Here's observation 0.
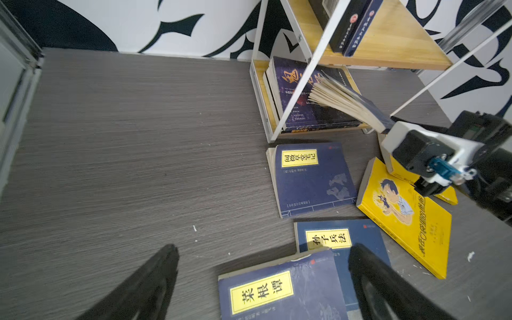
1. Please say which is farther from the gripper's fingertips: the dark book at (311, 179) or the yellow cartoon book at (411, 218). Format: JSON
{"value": "yellow cartoon book"}
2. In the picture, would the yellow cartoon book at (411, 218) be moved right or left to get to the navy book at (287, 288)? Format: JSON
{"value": "left"}
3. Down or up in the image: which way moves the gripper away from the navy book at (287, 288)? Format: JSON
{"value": "up"}
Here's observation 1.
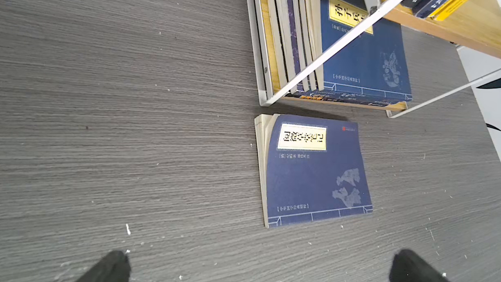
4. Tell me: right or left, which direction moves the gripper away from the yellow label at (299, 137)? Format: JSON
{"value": "left"}
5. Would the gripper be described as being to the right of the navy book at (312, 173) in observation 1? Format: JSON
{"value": false}
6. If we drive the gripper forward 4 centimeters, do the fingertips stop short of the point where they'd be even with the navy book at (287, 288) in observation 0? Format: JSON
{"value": true}
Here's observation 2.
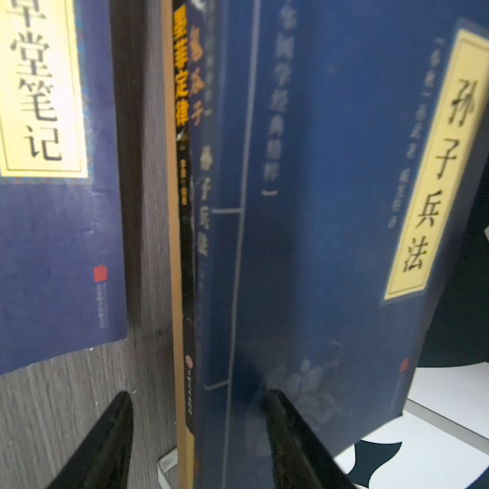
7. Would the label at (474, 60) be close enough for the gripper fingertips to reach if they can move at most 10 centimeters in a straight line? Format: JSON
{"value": false}
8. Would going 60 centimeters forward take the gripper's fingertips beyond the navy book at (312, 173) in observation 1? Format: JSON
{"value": true}
